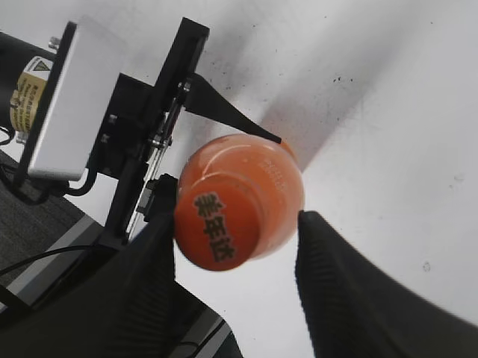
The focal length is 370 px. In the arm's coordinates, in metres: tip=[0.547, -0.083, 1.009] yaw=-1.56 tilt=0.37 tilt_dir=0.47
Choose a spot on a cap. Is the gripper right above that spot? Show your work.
Cap: pixel (216, 227)
Spot straight below the gripper: (237, 242)
Offset right in the image ≈ -0.006 m
Offset up in the image ≈ 0.005 m
Image right, in the arm's axes = (cos(yaw), sin(yaw)) = (cos(-1.56), sin(-1.56)) = (0.011, -1.000)
Image up, in the arm's axes = (-sin(yaw), cos(yaw)) = (1.000, 0.011)
Move = offset right × image right + offset up × image up = -0.006 × (0.011, -1.000) + 0.005 × (1.000, 0.011) = (0.005, 0.006) m
Target = tip + move = (0.547, -0.083) + (0.005, 0.006) = (0.552, -0.077) m
Length of the move = √(0.005² + 0.006²) = 0.008 m
Lined up (within 0.02 m)? 0.008 < 0.02, so yes
